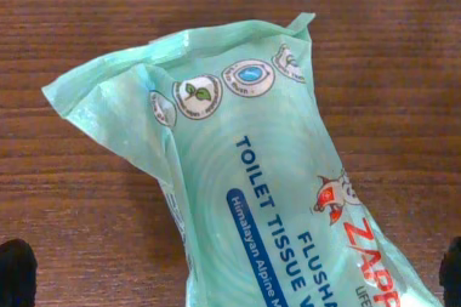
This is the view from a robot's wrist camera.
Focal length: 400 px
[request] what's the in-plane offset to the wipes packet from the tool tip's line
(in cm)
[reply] 1.5 centimeters left and 2.9 centimeters up should do it.
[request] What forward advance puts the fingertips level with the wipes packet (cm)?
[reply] Something like 2.9 centimeters.
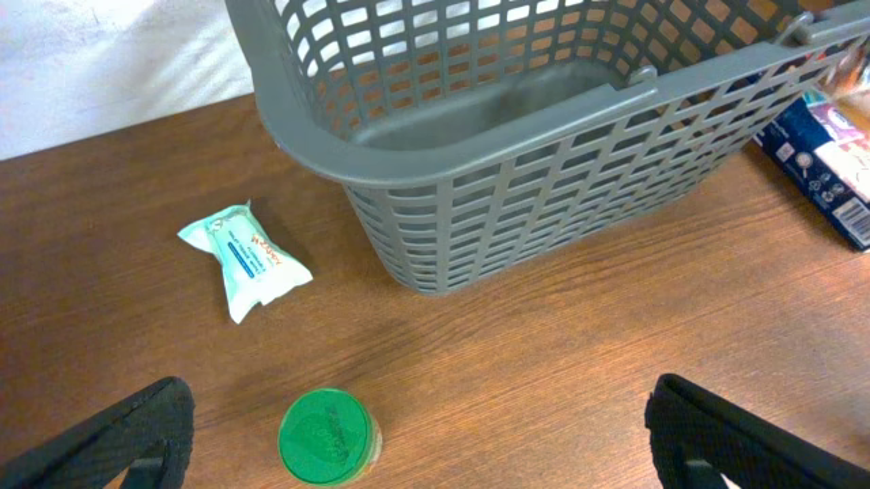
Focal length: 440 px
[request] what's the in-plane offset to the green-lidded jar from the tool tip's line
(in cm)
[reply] 7.5 centimeters left and 19.2 centimeters down should do it.
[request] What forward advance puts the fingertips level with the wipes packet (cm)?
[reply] Something like 31.2 centimeters.
